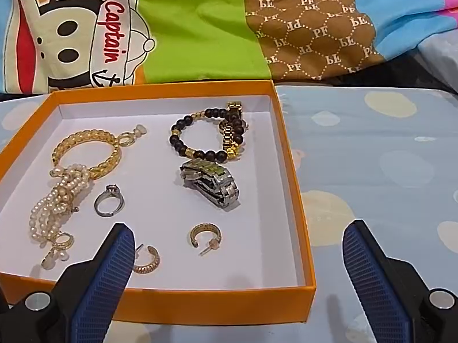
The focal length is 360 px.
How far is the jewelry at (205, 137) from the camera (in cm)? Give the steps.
Actual span ≈ 5.9 cm
Endpoints: (173, 147), (246, 126)
Span in the image = √((246 − 173)² + (147 − 126)²) = 76 px
Depth = focal length × actual span ÷ span in the image = 360 × 5.9 ÷ 76 = 27.9 cm
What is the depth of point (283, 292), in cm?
13.8
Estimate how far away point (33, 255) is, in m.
0.187
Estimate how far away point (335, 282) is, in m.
0.171
